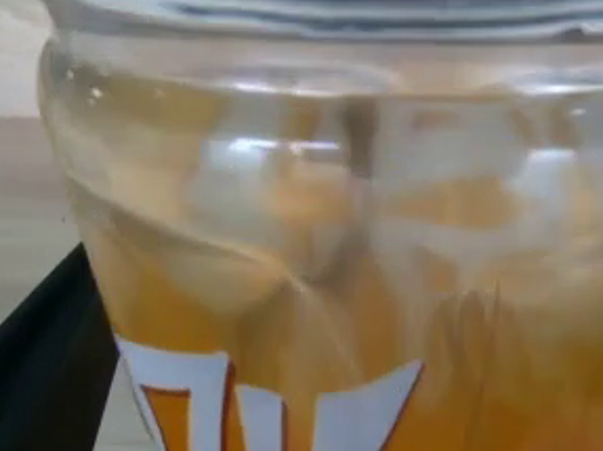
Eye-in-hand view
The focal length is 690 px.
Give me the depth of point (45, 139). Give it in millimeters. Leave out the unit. 505
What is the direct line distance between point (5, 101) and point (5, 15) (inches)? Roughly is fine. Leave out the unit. 3
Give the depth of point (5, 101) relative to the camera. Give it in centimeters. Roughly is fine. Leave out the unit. 55
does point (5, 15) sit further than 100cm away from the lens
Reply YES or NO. NO
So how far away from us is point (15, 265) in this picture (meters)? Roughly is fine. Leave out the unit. 0.35
